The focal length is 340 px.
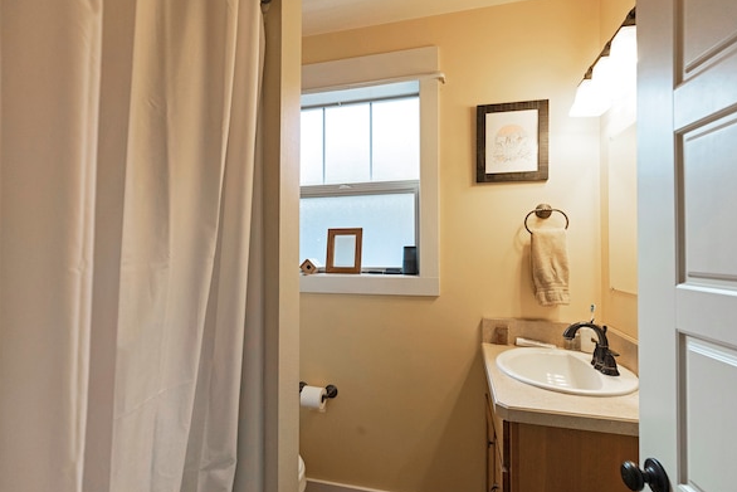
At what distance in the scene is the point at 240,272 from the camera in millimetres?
759

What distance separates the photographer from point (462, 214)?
1.68 meters

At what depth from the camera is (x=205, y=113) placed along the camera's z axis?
2.30 ft

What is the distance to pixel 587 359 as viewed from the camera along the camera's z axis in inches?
53.5

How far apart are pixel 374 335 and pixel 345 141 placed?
1.12 meters

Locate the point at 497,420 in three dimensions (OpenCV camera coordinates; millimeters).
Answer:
(441, 598, 1164)

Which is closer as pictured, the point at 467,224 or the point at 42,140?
the point at 42,140

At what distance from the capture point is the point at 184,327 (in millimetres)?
668

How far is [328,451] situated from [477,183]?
1604 mm

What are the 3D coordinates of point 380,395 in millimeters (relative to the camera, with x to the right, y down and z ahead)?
(61, 775, 1744)

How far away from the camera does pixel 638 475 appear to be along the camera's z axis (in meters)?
0.69

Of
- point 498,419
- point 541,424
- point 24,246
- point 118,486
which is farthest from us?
point 498,419

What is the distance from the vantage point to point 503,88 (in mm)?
1643

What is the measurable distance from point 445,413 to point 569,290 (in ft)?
2.71

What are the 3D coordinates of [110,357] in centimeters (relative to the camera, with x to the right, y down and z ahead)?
(-42, 18, 53)

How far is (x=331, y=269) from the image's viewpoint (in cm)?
189

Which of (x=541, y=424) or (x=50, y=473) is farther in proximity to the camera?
(x=541, y=424)

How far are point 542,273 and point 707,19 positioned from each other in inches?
42.2

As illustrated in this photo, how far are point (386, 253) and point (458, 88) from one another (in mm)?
930

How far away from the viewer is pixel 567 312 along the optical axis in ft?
5.12

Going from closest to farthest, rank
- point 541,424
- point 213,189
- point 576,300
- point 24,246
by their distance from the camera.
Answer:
point 24,246, point 213,189, point 541,424, point 576,300

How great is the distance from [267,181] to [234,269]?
24cm

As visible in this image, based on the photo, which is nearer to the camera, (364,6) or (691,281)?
(691,281)
